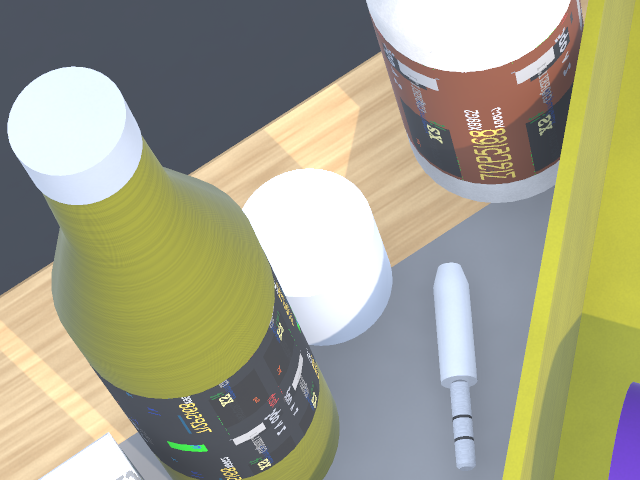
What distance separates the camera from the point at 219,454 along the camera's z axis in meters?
0.716

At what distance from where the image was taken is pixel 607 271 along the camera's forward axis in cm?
78.6

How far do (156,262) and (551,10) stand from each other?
0.161m

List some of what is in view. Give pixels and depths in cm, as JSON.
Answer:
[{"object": "cylinder", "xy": [323, 252], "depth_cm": 76.2}, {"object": "bottle", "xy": [170, 294], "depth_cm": 63.2}]

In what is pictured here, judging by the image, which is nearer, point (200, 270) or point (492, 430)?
point (200, 270)

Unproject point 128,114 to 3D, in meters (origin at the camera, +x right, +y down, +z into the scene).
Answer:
(-0.047, -0.031, 0.580)

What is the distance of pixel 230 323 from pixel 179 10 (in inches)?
28.75

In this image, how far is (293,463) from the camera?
2.451ft

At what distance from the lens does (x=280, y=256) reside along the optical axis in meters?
0.764

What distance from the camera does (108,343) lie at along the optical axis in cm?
64.7

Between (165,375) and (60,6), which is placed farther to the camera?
(60,6)

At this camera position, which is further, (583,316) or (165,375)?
(583,316)

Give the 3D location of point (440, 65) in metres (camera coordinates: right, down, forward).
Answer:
(0.037, -0.053, 0.720)

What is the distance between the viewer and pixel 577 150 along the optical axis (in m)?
0.726

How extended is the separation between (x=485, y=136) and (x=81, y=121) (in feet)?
0.699

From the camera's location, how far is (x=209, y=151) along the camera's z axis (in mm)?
1504

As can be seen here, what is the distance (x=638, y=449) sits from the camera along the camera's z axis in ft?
2.228
